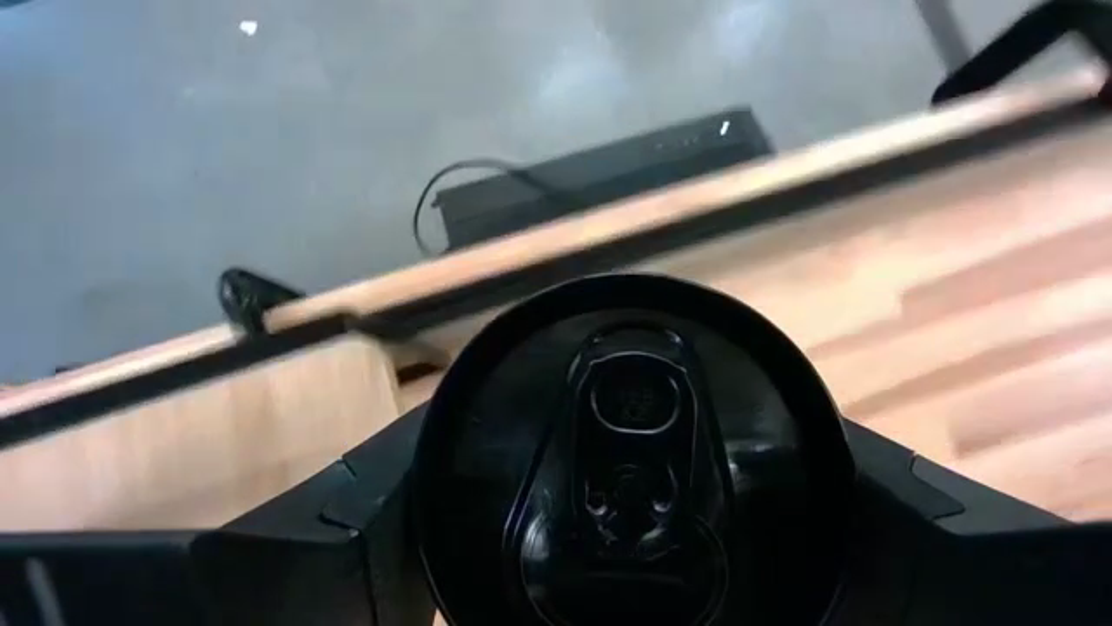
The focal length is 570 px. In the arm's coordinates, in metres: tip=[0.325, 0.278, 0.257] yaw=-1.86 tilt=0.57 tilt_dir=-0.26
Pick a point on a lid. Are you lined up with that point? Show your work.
Lid: pixel (635, 433)
Where the gripper would land: (611, 416)
Gap right in the image: about 0.000 m
Gap up in the image: about -0.004 m
Image right, in the arm's axes = (cos(yaw), sin(yaw)) = (cos(-1.86), sin(-1.86)) = (-0.285, -0.958)
Image up, in the arm's axes = (-sin(yaw), cos(yaw)) = (0.958, -0.285)
Move = gap right * image right + gap up * image up = 0.000 * (-0.285, -0.958) + (-0.004) * (0.958, -0.285) = (-0.004, 0.001) m
New position = tip + move = (0.325, 0.278) + (-0.004, 0.001) = (0.321, 0.279) m
Length of the move = sqrt((-0.004)^2 + 0.001^2) = 0.004 m
Lined up (within 0.02 m)? 0.004 < 0.02, so yes
